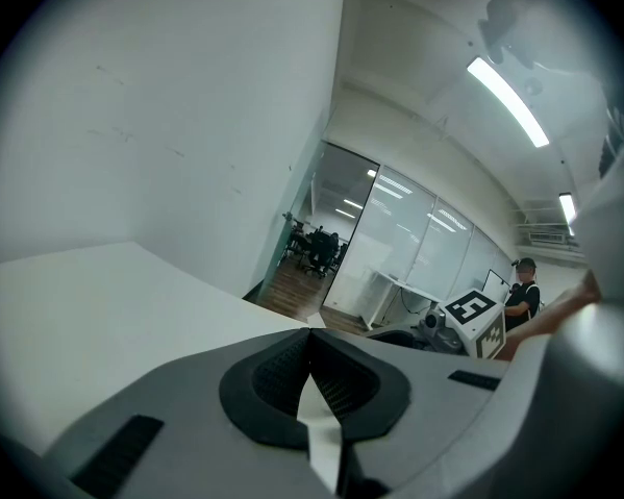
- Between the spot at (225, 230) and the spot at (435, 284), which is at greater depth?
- The spot at (435, 284) lies farther out.
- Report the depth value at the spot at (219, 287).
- About 87.1 cm.
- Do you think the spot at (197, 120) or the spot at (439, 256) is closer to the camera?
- the spot at (197, 120)
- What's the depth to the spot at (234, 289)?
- Roughly 115.4 cm.
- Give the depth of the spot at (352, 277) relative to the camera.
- It's roughly 234.9 cm from the lens.
